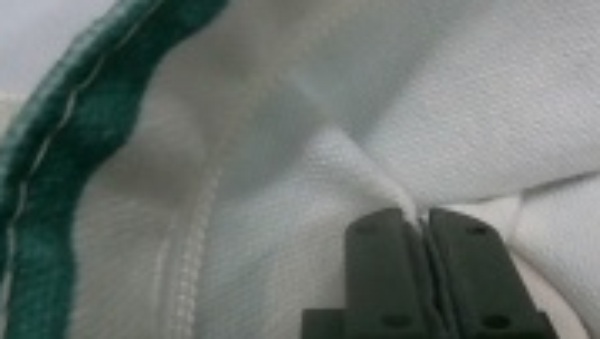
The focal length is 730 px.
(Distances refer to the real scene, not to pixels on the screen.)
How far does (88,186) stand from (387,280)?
40 millimetres

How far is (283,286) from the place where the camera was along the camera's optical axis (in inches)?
4.24

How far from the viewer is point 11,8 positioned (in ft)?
0.56

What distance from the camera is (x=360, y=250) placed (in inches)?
3.69

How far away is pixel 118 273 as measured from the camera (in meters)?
0.10

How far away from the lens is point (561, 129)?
10.7cm

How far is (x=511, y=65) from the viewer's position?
109 mm

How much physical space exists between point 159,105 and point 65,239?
0.069ft

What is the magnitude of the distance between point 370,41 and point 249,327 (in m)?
0.05

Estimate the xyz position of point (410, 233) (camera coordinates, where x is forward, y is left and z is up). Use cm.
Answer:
(10.1, -1.6, -0.9)

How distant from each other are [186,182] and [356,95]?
0.096 feet

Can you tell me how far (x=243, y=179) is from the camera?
0.367 feet

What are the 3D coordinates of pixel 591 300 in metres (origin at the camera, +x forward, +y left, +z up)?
(0.098, -0.041, -0.018)

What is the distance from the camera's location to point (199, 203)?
10.9cm

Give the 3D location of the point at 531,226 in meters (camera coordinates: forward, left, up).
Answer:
(0.109, -0.035, -0.009)

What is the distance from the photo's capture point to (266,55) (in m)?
0.11

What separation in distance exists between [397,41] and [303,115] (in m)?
0.02

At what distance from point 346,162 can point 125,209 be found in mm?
34
